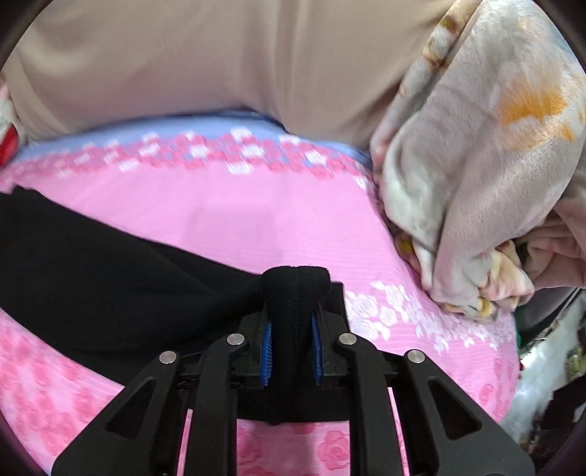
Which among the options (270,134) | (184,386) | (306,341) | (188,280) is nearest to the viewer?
(184,386)

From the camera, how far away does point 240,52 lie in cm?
26.5

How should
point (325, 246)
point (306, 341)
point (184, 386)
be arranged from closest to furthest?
point (184, 386) → point (306, 341) → point (325, 246)

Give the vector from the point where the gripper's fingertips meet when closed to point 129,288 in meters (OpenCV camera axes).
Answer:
(-0.141, 0.004, 0.019)

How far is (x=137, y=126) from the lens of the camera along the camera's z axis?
333 mm

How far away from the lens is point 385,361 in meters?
0.071

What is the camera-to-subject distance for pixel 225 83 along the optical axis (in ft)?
1.036

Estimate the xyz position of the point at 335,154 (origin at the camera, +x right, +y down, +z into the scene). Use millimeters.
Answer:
(68, -148, 374)

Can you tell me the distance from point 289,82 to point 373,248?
29.3 centimetres

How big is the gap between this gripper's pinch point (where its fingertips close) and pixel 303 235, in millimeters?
144

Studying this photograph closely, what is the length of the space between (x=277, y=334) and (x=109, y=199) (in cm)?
31.6

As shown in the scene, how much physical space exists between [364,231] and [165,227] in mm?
252

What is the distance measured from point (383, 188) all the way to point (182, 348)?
12.19 inches

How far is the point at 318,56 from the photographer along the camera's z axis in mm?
250

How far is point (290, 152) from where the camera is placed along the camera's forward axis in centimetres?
35.1

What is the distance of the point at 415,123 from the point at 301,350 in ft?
1.062

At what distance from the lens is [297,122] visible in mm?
364

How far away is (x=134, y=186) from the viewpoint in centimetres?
25.9

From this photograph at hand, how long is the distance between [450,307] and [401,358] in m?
0.313

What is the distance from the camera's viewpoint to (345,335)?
7.9cm

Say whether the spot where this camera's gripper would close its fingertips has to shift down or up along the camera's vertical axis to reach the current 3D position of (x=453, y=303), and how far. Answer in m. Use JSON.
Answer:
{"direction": "down", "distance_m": 0.065}

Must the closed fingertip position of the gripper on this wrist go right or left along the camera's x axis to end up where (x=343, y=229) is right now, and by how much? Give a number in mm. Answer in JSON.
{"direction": "right", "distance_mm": 59}

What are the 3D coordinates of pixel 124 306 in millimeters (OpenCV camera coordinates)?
(-138, 54, 136)

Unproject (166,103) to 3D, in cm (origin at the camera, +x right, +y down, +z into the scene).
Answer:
(-25.5, -26.6, 32.8)

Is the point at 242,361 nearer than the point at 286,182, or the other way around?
the point at 242,361

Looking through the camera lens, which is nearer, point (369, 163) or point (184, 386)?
point (184, 386)

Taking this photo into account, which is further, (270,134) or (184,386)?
(270,134)
